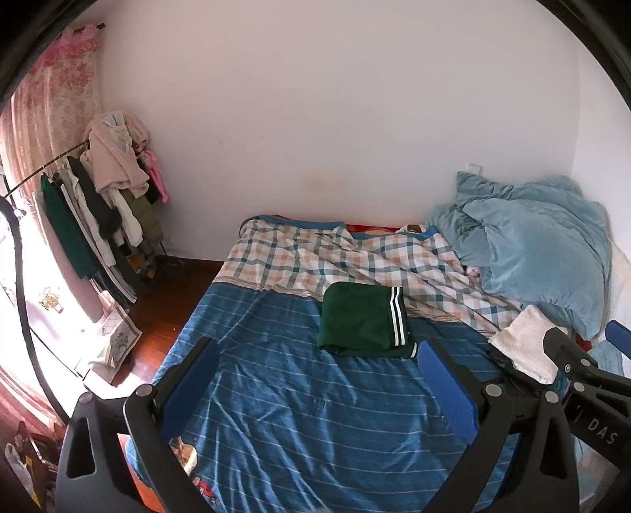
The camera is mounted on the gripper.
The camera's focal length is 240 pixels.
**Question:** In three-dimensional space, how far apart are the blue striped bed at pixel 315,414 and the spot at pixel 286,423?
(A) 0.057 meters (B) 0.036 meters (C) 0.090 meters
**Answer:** (C) 0.090 meters

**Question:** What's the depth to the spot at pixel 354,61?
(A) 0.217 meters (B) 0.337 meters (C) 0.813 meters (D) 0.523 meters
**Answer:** (C) 0.813 meters

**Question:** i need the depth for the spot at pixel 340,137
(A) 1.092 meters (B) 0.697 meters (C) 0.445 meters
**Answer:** (A) 1.092 meters

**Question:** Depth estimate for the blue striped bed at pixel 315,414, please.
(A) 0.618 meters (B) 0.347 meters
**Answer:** (A) 0.618 meters

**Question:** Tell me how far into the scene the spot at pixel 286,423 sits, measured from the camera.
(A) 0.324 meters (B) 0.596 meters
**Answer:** (B) 0.596 meters

